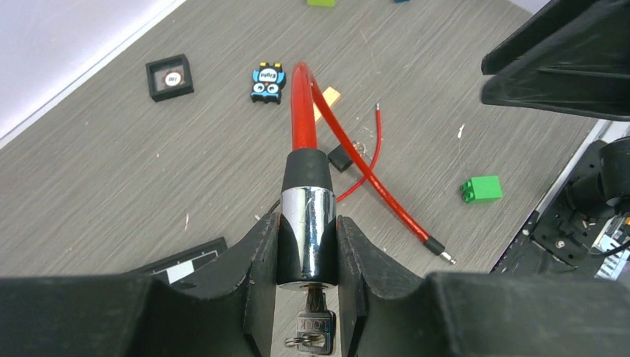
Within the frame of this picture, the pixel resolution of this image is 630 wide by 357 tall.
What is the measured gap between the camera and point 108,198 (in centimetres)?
51.2

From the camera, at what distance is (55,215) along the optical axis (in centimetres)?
50.5

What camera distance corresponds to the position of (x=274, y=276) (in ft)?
0.381

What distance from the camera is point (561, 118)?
538 mm

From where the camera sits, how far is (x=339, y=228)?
0.405 feet

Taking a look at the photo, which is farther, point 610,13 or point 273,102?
point 273,102

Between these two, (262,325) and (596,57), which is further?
(596,57)

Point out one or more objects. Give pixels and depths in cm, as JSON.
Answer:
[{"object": "key", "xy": [311, 334], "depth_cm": 12.1}, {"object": "chrome lock barrel", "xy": [308, 210], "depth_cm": 13.6}]

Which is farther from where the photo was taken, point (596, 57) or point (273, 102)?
point (273, 102)

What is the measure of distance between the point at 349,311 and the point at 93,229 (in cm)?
54.0

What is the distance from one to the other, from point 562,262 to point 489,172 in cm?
15.5

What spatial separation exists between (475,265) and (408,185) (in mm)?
144

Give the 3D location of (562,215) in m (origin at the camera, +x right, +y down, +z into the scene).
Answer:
(0.353, 0.053, 0.478)

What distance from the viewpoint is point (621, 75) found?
184mm

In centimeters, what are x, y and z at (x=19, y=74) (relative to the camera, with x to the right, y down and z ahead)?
(-47.2, -16.6, 52.5)

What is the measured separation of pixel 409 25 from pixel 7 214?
734 millimetres

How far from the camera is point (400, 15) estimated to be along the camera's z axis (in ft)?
2.011

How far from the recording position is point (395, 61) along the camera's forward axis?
0.581 meters
